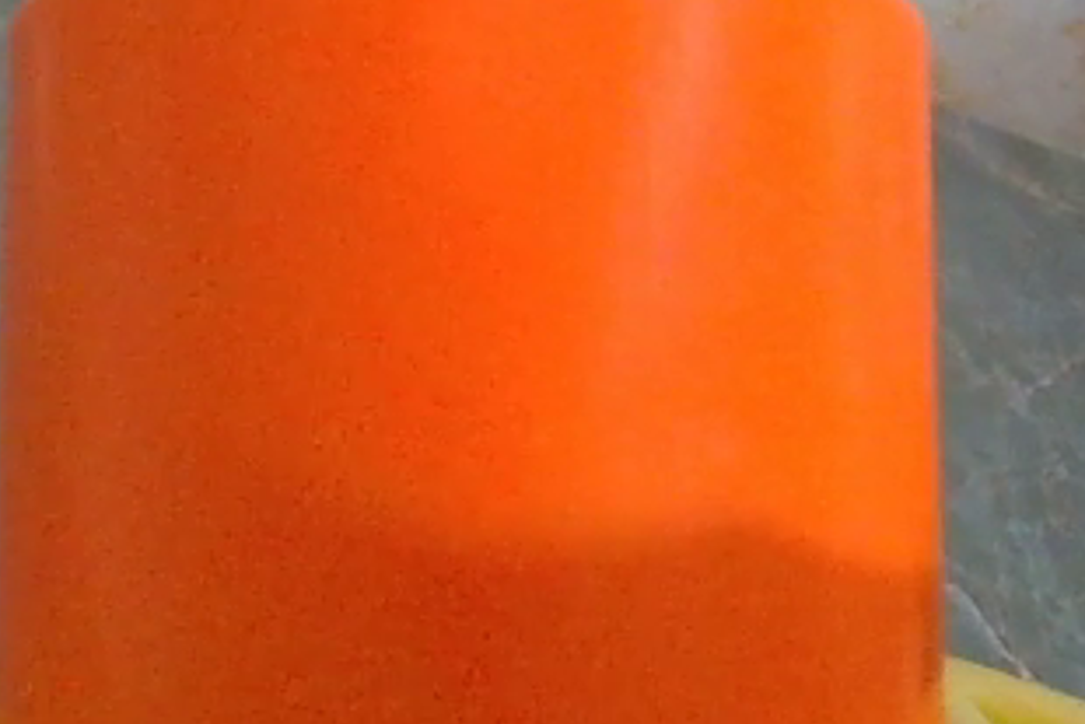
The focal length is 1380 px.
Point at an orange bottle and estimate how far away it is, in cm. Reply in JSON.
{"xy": [463, 694], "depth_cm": 5.7}
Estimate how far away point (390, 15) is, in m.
0.06
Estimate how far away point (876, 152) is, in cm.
6.8
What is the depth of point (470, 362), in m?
0.06
